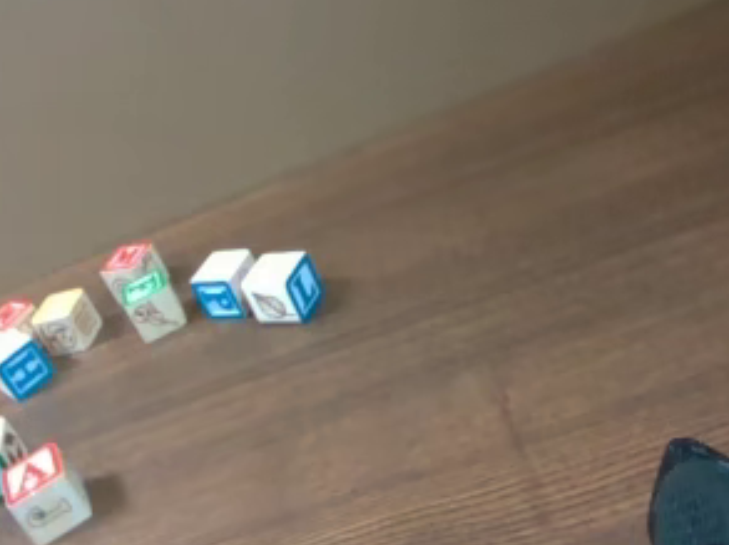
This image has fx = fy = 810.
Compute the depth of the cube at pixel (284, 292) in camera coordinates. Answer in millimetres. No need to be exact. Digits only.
441
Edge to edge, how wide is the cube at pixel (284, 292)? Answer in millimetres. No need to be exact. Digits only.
45
